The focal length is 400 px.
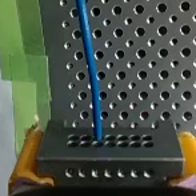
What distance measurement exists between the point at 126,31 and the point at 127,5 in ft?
0.07

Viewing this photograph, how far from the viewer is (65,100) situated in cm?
39.9

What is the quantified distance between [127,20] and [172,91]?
0.08 m

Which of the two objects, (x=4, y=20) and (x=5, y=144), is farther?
(x=5, y=144)

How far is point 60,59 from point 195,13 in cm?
13.2

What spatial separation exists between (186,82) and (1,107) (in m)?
0.19

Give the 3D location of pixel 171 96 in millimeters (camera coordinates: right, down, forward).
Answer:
(68, -1, 371)

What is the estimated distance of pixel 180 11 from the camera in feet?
1.13

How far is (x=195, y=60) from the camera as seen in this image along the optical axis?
35.6 centimetres

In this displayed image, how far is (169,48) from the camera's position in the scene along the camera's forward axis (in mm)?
358

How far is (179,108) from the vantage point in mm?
373

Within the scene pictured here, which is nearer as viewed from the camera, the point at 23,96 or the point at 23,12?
the point at 23,12

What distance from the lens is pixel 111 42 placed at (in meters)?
0.37

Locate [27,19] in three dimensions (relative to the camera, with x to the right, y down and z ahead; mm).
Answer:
(-68, -75, 383)

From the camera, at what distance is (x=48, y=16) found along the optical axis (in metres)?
0.38

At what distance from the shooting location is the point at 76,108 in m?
0.40

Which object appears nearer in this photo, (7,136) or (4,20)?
(4,20)
